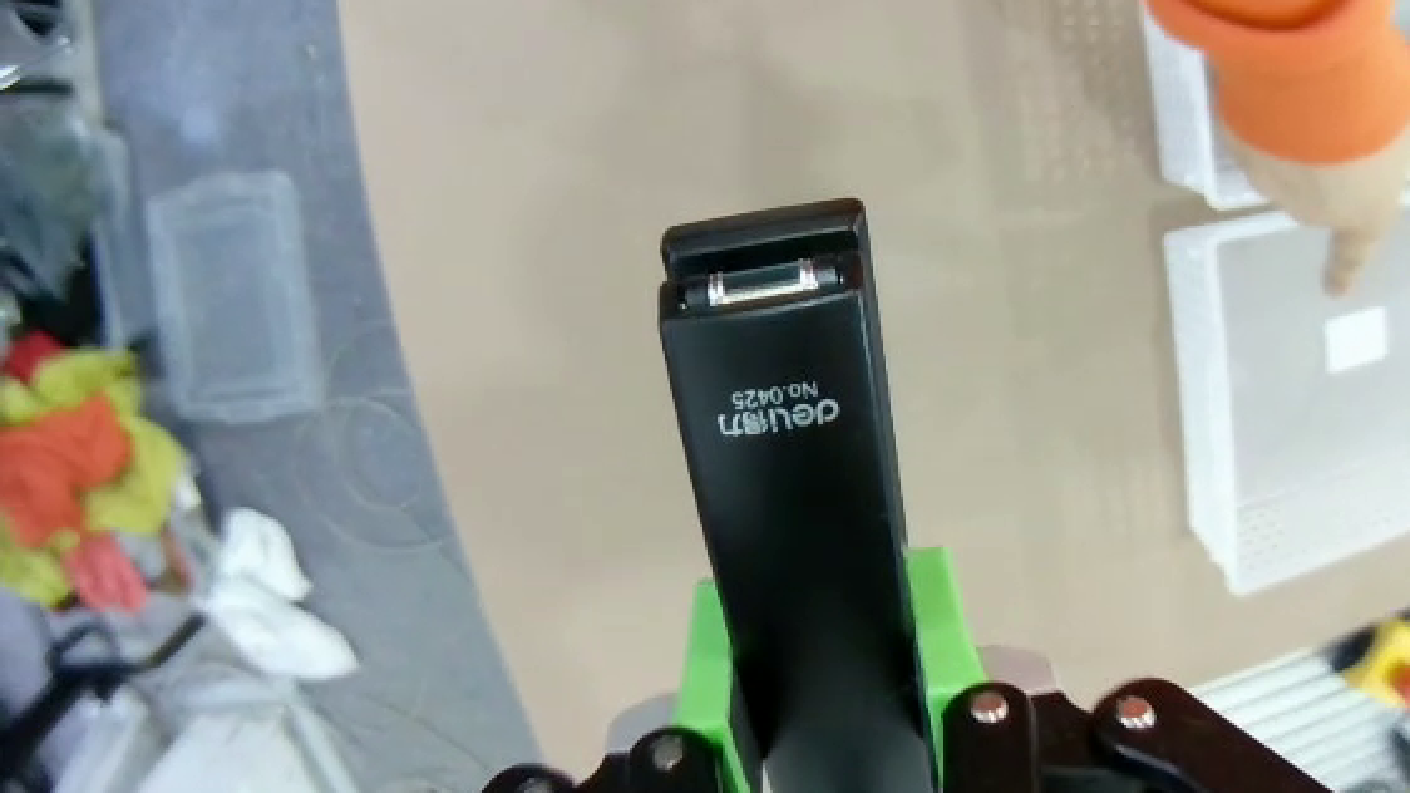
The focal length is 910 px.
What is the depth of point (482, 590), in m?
0.516
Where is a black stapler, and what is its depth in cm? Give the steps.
Location: (804, 548)
Edge pixels: (711, 557), (905, 531)
Size in the image = sqrt((905 - 711)^2 + (557 - 531)^2) = 196 px
Real size: about 2.6 cm
Distance = focal length * real size / size in the image = 910 * 2.6 / 196 = 12.1 cm
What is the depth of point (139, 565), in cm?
125.9
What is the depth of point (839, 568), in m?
0.119
